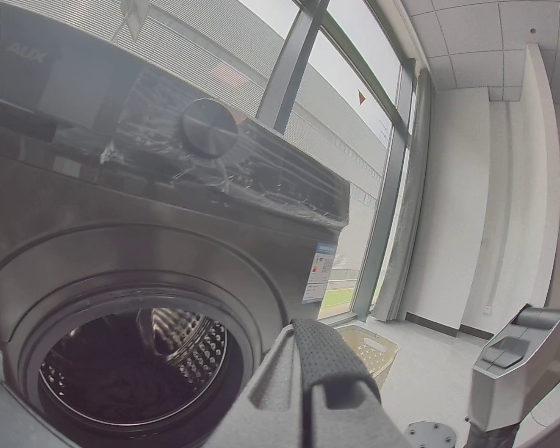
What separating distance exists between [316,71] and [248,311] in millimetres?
1371

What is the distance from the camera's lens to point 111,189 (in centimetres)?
16.0

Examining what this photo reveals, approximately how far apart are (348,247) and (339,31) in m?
1.617

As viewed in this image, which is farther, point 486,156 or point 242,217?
point 486,156

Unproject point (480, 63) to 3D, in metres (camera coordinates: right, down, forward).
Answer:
(2.078, -1.676, 1.385)

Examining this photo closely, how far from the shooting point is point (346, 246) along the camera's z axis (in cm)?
171.1

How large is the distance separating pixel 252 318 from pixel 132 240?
19.3cm

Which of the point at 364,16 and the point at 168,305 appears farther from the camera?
the point at 364,16

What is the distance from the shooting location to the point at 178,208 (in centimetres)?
20.2

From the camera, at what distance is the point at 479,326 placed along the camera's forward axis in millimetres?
1679

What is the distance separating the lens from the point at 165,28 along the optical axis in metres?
0.606

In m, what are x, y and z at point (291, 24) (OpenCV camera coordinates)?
(0.041, -1.142, 0.974)

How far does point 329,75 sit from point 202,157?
142.3cm

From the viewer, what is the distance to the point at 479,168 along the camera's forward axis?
5.614 ft

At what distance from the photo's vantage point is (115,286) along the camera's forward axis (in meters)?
0.183

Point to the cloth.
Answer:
[327,351]

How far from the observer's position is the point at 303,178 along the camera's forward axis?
30.7 centimetres

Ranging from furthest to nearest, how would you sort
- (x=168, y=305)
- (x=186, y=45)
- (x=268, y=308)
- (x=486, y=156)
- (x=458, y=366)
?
(x=486, y=156) > (x=458, y=366) > (x=186, y=45) > (x=268, y=308) > (x=168, y=305)
